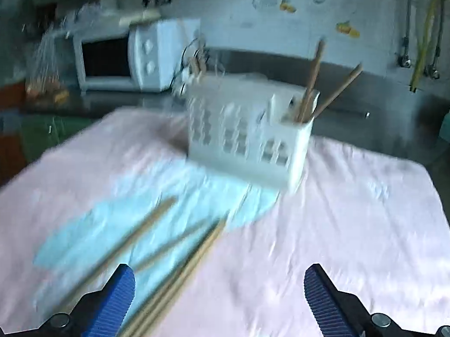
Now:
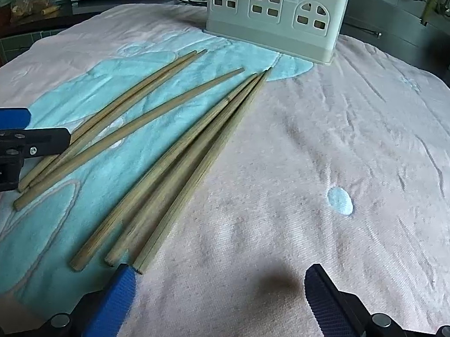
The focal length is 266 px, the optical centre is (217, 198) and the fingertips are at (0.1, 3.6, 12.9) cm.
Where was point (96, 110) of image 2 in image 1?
[94, 260]
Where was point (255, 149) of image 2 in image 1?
[202, 306]
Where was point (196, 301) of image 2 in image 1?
out of view
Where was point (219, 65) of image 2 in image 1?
[191, 213]
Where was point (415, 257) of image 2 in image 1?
out of view
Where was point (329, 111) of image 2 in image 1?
[273, 262]
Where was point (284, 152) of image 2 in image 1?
[223, 309]
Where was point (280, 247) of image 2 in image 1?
out of view
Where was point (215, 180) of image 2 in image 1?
[172, 330]
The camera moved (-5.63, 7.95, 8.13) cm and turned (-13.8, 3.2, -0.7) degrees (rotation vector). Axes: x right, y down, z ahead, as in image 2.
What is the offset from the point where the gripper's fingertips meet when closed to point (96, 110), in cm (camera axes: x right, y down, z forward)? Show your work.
Same point in image 1: (94, 260)
Lens distortion: too large to triangulate
Depth by eye ≈ 20.6 cm
Right of the camera ≈ -10.5 cm
Down from the camera ≈ -7.7 cm
Offset = (right, down, depth) - fingertips = (-10.5, -7.7, 20.6) - (0.1, 3.6, 12.9) = (-10.6, -11.3, 7.7) cm
Between the fingers? no
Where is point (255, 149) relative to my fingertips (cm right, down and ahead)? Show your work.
Same point in image 1: (202, 306)
Lens distortion: too large to triangulate
Depth by eye ≈ 18.2 cm
Right of the camera = (x - centre x) * depth / focal length = (255 - 217) * 18.2 / 266 = 2.6 cm
Down from the camera = (y - centre y) * depth / focal length = (149 - 198) * 18.2 / 266 = -3.4 cm
Offset = (right, down, depth) - fingertips = (2.6, -3.4, 18.2) - (0.1, 3.6, 12.9) = (2.5, -7.0, 5.3) cm
Between the fingers? no
